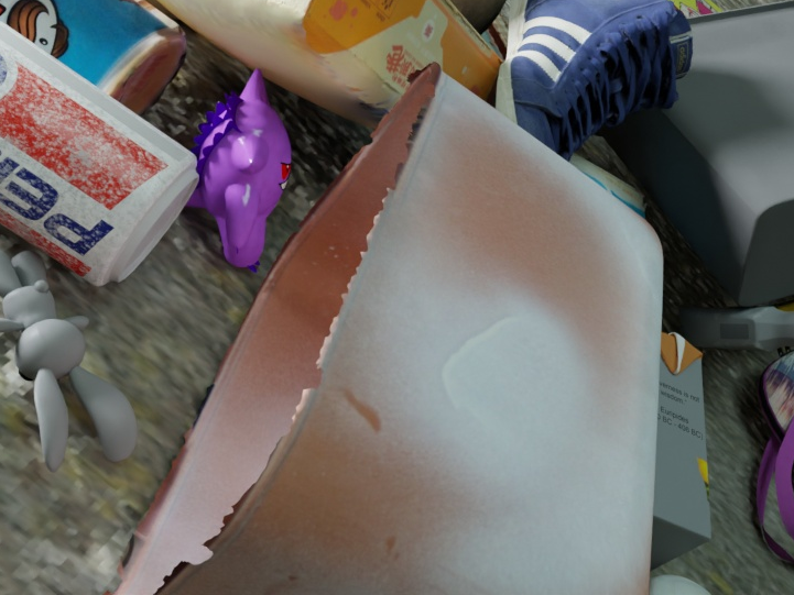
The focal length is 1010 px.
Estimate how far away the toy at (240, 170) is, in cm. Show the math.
Endpoints: (257, 71), (252, 270)
Real span ≈ 10.7 cm
Span in pixels = √((257 − 252)² + (270 − 71)²) = 199 px
Depth = focal length × real span / span in pixels = 1010 × 10.7 / 199 = 54.3 cm
